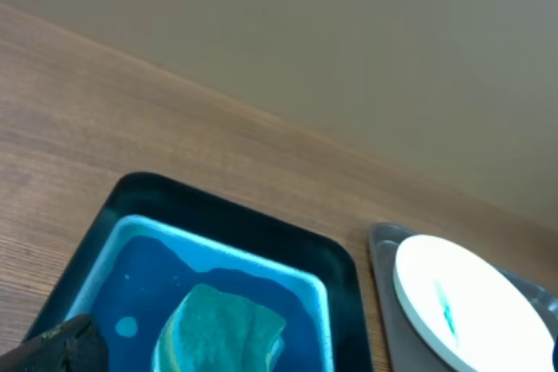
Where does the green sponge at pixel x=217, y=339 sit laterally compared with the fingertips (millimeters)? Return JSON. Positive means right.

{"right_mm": -63}

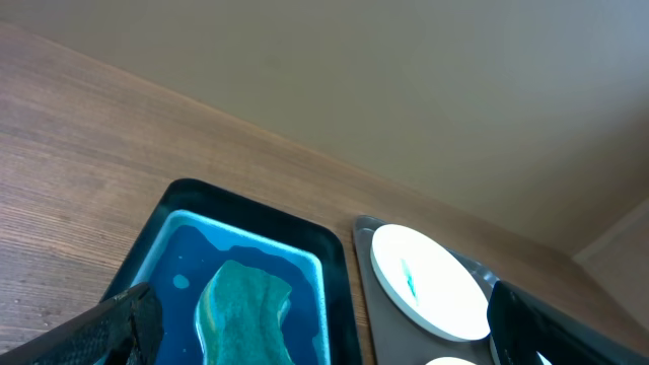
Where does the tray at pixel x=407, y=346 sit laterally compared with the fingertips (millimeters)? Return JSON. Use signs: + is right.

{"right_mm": 86}

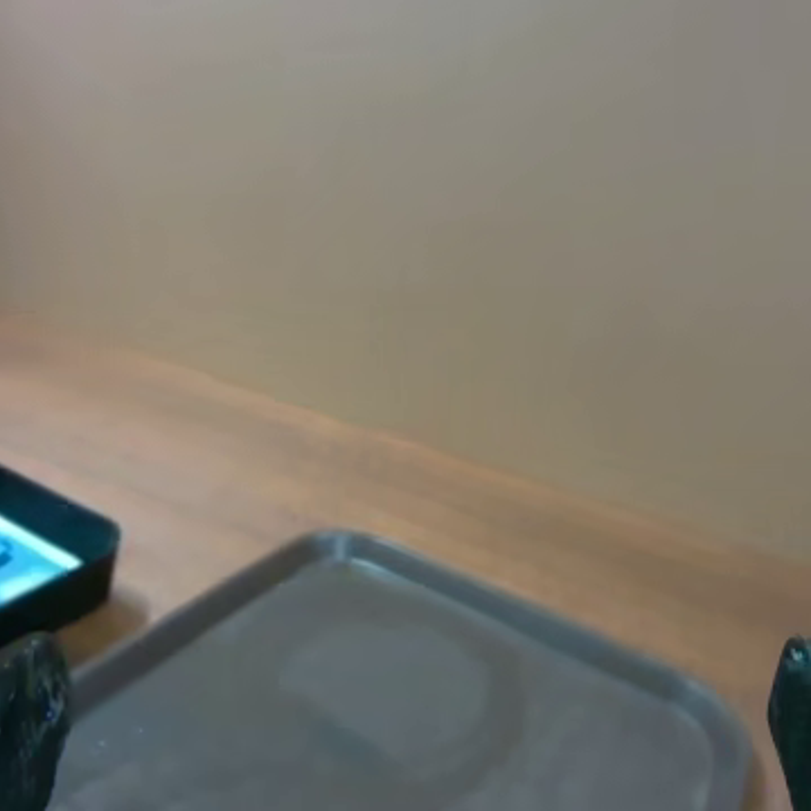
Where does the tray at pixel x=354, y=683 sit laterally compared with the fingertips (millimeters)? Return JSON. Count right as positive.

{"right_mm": -38}

